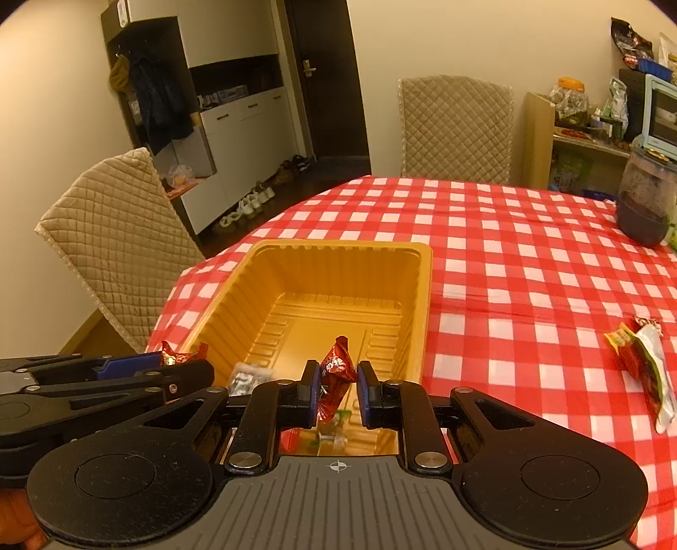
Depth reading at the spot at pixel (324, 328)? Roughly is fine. 14 inches
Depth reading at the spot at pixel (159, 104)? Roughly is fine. 62 inches
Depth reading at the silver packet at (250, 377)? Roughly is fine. 11 inches
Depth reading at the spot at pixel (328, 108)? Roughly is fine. 112 inches
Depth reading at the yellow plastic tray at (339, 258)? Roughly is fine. 14 inches
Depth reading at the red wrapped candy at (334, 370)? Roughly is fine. 5 inches
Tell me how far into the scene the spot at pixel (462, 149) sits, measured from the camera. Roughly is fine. 41 inches
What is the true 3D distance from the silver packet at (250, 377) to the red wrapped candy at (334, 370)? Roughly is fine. 7 inches
